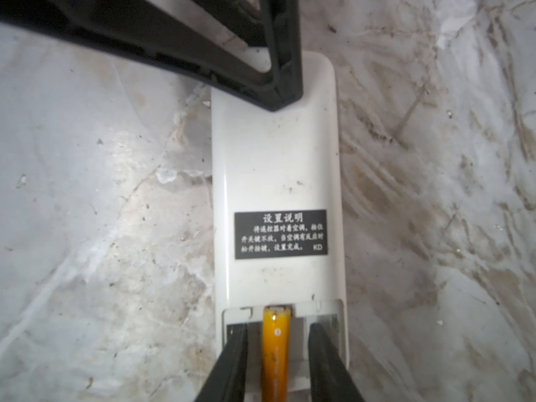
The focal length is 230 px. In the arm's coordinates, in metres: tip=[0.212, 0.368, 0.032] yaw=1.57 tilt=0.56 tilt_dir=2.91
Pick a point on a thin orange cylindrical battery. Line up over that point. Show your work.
Thin orange cylindrical battery: pixel (275, 314)
Going straight down, the gripper lands at: (276, 337)
Error right in the image: about -0.001 m
Error up in the image: about 0.011 m
Image right, in the arm's axes = (cos(yaw), sin(yaw)) = (cos(1.57), sin(1.57)) = (0.001, 1.000)
Image up, in the arm's axes = (-sin(yaw), cos(yaw)) = (-1.000, 0.001)
Move = error right * image right + error up * image up = -0.001 * (0.001, 1.000) + 0.011 * (-1.000, 0.001) = (-0.011, -0.001) m
Target = tip + move = (0.212, 0.368) + (-0.011, -0.001) = (0.201, 0.367) m
Distance to move = sqrt((-0.011)^2 + (-0.001)^2) = 0.011 m
Lined up already (within 0.02 m)? 0.011 < 0.02, so yes
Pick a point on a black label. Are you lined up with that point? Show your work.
Black label: pixel (271, 233)
Going straight down, the gripper lands at: (276, 337)
Error right in the image: about -0.003 m
Error up in the image: about 0.039 m
Image right, in the arm's axes = (cos(yaw), sin(yaw)) = (cos(1.57), sin(1.57)) = (0.001, 1.000)
Image up, in the arm's axes = (-sin(yaw), cos(yaw)) = (-1.000, 0.001)
Move = error right * image right + error up * image up = -0.003 * (0.001, 1.000) + 0.039 * (-1.000, 0.001) = (-0.039, -0.003) m
Target = tip + move = (0.212, 0.368) + (-0.039, -0.003) = (0.173, 0.365) m
Distance to move = sqrt((-0.039)^2 + (-0.003)^2) = 0.039 m
Lined up (within 0.02 m)? 0.039 >= 0.02, so no
